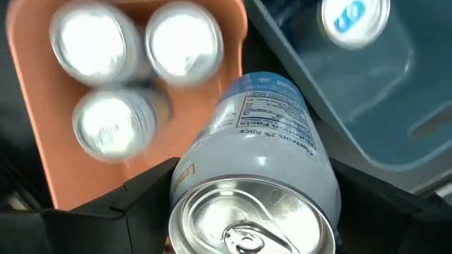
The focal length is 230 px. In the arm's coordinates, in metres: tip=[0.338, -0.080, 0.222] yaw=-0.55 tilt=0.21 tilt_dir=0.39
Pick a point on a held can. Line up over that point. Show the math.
Held can: pixel (258, 162)
Going straight down, the gripper lands at: (249, 169)
Offset right in the image: about -0.006 m (measured in the arm's xy plane; from this camera angle, the point appears right of the landing spot)
Offset up in the image: about 0.015 m
Image right, in the arm's axes = (cos(yaw), sin(yaw)) = (cos(-0.55), sin(-0.55)) = (0.853, -0.523)
Image up, in the arm's axes = (-sin(yaw), cos(yaw)) = (0.523, 0.853)
Move = offset right * image right + offset up * image up = -0.006 * (0.853, -0.523) + 0.015 * (0.523, 0.853) = (0.003, 0.016) m
Target = tip + move = (0.338, -0.080) + (0.003, 0.016) = (0.341, -0.064) m
Length of the move = sqrt(0.003^2 + 0.016^2) = 0.016 m
Lined up before the move (within 0.02 m)? 0.016 < 0.02, so yes
